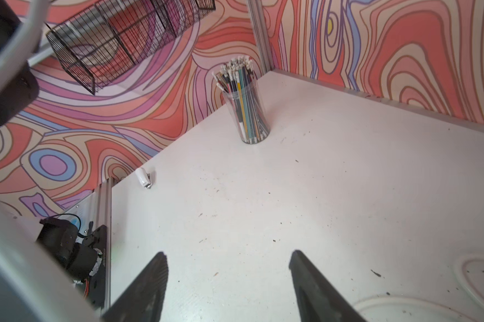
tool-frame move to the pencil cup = right by 3 centimetres / up by 0 centimetres / forward by 36 centimetres
